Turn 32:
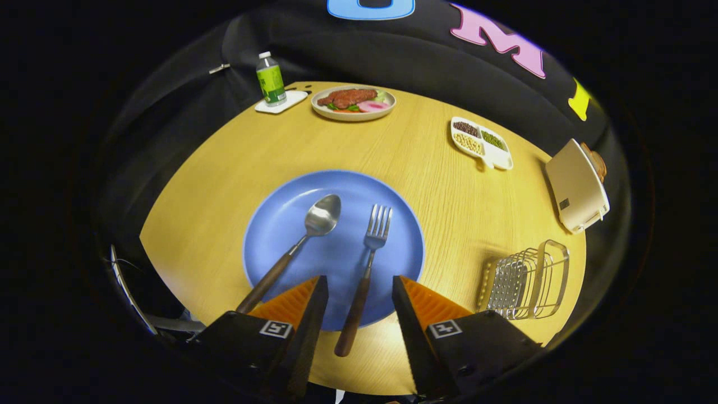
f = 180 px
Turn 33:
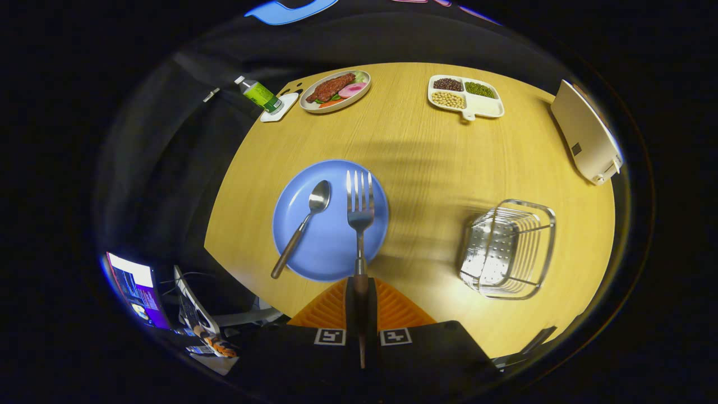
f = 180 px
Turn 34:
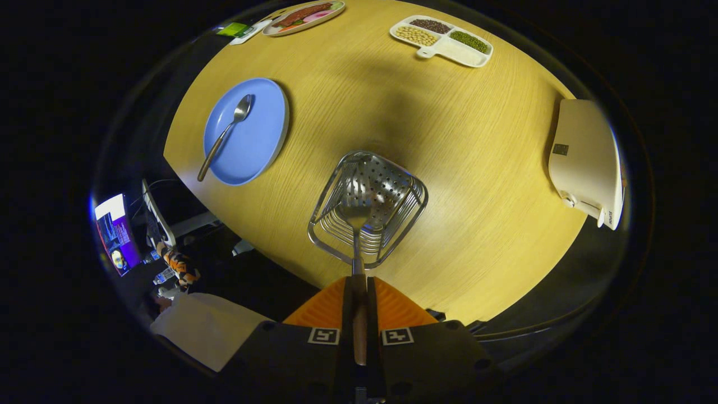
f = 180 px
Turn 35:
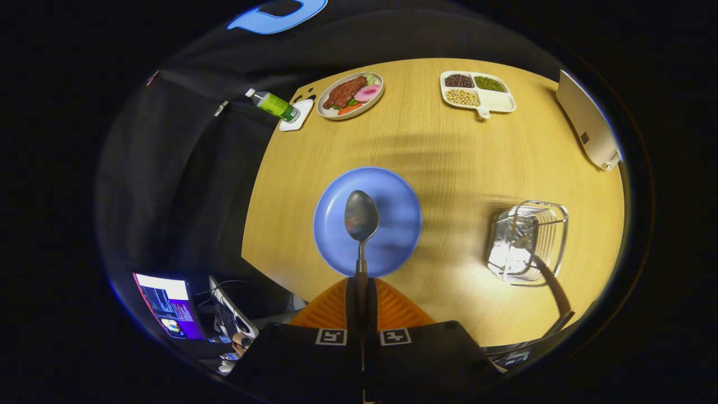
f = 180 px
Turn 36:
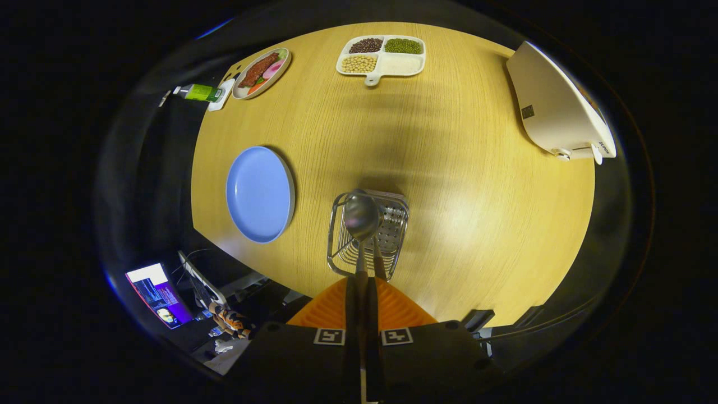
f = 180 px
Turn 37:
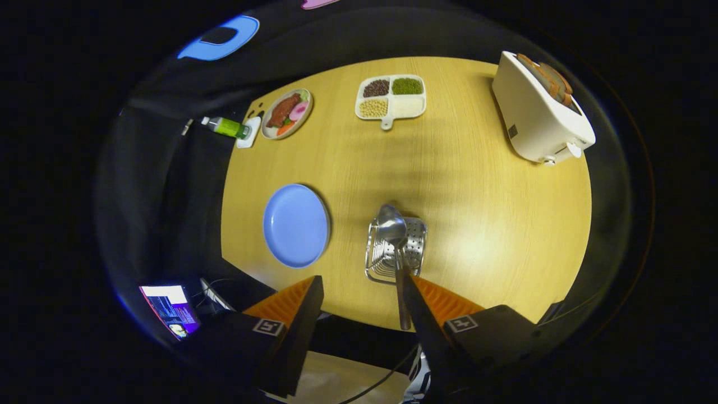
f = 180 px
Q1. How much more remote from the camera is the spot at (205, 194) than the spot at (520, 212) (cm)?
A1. 52.7

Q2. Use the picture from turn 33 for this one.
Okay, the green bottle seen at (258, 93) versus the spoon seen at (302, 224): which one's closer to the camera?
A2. spoon

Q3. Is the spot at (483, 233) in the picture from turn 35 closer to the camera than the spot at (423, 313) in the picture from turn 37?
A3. no

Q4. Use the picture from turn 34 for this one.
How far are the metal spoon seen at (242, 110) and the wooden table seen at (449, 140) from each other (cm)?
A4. 33.0

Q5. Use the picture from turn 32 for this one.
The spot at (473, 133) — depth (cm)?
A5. 34.5

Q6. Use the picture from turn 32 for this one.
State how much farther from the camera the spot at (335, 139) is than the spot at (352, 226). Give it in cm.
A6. 9.7

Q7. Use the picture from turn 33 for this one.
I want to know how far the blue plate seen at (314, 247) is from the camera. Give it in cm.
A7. 28.2

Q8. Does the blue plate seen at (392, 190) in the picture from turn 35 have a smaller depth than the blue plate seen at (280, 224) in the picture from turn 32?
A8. no

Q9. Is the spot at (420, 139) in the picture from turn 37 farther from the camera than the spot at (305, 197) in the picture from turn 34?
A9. yes

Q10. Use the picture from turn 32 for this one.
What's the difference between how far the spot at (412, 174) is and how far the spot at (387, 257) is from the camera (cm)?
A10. 7.8

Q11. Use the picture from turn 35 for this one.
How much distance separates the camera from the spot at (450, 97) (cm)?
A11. 28.4

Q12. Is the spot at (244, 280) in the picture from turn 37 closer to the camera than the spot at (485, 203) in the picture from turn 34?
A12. no

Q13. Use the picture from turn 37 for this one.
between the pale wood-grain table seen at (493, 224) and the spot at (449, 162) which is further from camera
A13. spot at (449, 162)

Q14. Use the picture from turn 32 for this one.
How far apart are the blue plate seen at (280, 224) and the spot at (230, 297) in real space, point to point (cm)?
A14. 13.5

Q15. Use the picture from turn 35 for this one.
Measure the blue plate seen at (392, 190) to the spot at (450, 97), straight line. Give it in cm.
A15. 27.0

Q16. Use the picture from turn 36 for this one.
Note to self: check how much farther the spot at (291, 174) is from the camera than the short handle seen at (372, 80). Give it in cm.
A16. 8.1

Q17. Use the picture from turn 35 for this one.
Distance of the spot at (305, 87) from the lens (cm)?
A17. 59.5

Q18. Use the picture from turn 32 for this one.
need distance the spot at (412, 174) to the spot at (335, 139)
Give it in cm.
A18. 15.8

